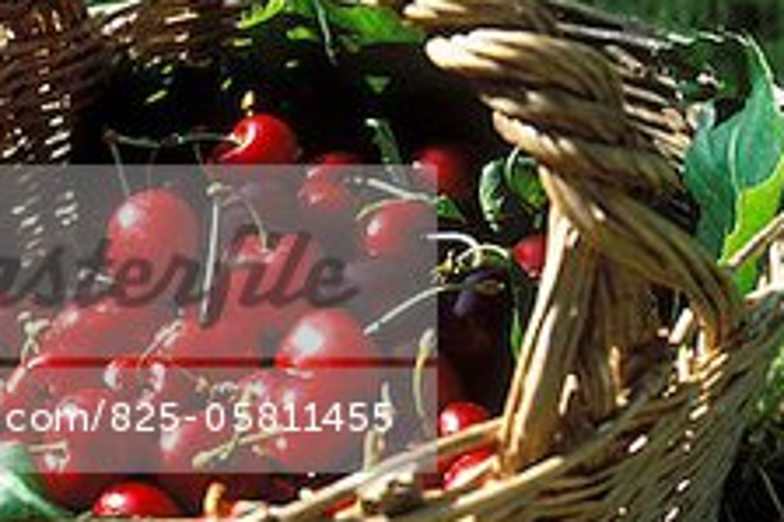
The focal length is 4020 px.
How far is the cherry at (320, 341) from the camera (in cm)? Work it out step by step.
Opposite edges: (275, 364), (377, 357)
Physical size ~ 2.7 cm
Size in the image = sqrt((377 - 275)**2 + (364 - 357)**2) = 102 px
Distance = focal length * physical size / size in the image = 4020 * 2.7 / 102 = 106.4 cm
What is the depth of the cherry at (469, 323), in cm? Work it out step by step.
Opposite edges: (474, 273), (474, 363)
Physical size ~ 2.4 cm
Size in the image = 363 - 273 = 90 px
Distance = focal length * physical size / size in the image = 4020 * 2.4 / 90 = 107.2 cm
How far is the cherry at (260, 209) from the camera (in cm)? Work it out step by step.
Opposite edges: (219, 209), (302, 209)
Physical size ~ 2.3 cm
Size in the image = 302 - 219 = 83 px
Distance = focal length * physical size / size in the image = 4020 * 2.3 / 83 = 111.4 cm
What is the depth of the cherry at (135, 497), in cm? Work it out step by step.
Opposite edges: (91, 510), (179, 510)
Physical size ~ 2.3 cm
Size in the image = 179 - 91 = 88 px
Distance = focal length * physical size / size in the image = 4020 * 2.3 / 88 = 105.1 cm
